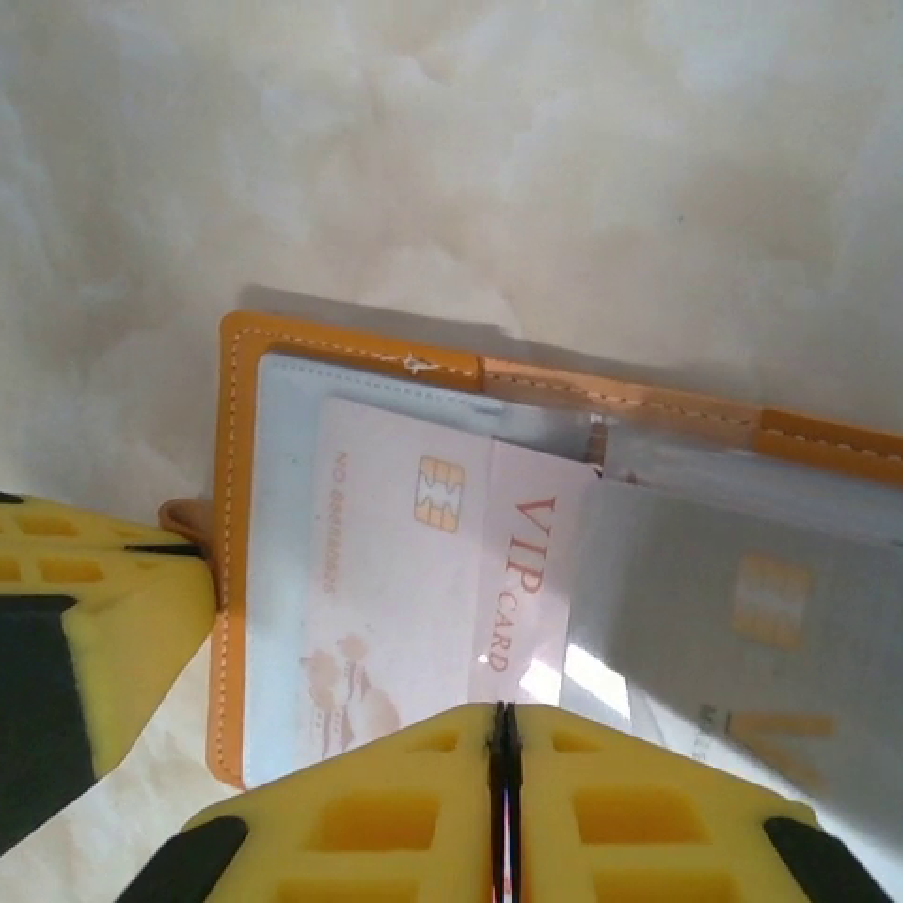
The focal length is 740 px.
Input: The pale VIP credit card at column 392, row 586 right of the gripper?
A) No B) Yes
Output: A)
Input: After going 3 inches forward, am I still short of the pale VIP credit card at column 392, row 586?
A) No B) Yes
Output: A)
